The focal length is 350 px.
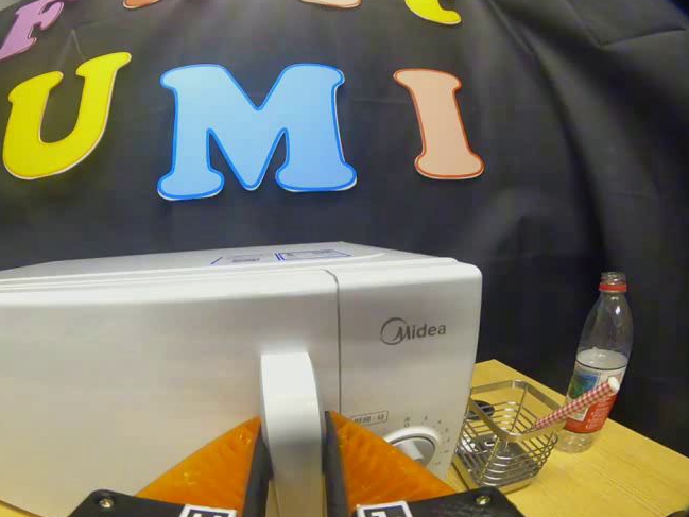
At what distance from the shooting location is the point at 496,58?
0.67 meters

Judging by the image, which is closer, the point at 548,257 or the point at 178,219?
the point at 178,219

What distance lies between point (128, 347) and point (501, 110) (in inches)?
32.22

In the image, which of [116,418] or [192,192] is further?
[192,192]

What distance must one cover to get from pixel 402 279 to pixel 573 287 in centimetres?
69.3

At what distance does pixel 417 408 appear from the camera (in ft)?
0.47

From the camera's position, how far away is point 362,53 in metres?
0.62

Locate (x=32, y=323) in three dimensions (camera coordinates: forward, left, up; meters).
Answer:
(0.100, 0.130, -0.029)

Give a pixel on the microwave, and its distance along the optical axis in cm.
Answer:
(116, 383), 11.0 cm

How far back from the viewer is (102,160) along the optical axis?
489mm

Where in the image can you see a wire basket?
(503, 436)

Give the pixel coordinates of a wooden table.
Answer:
(615, 500)

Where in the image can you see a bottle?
[599,362]

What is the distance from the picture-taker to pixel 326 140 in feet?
1.92

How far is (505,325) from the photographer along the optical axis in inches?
25.14

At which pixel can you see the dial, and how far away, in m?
[418,442], 0.140 m

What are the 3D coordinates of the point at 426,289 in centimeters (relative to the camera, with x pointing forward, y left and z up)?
(14.0, -3.4, -1.4)

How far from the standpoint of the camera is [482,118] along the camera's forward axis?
66.0 centimetres

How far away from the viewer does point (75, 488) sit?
0.336ft

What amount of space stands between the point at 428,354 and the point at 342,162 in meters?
0.51

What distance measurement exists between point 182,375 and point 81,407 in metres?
0.06

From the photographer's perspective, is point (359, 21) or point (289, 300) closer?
point (289, 300)
